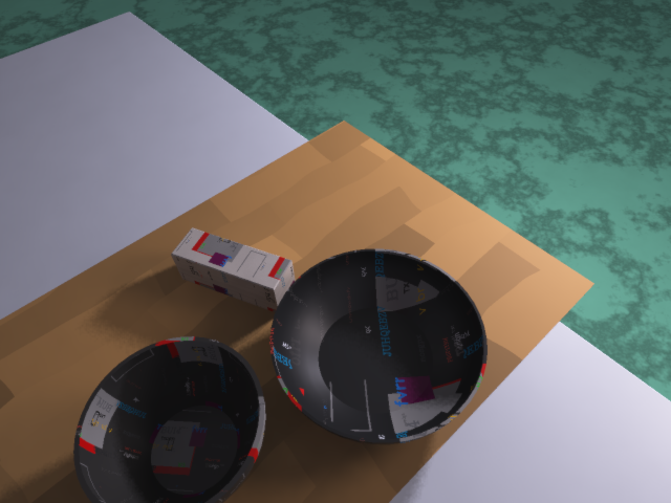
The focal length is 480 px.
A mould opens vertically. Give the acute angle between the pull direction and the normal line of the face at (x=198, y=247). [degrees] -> 0
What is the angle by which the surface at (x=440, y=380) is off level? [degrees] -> 37
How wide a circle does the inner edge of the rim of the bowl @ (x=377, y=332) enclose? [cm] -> 14.4
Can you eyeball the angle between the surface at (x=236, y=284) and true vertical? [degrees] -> 0
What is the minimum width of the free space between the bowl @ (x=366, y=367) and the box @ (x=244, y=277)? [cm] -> 1.2
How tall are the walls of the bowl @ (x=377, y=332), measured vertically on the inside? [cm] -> 3.7
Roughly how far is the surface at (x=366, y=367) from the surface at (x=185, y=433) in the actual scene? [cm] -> 13.5
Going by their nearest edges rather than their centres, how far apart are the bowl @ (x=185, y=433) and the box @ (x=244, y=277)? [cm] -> 6.3
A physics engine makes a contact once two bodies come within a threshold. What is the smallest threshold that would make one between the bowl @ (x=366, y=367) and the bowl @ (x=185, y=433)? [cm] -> 1.4
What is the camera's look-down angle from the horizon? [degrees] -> 52
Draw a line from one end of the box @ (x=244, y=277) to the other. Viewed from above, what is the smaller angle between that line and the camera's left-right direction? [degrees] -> 23
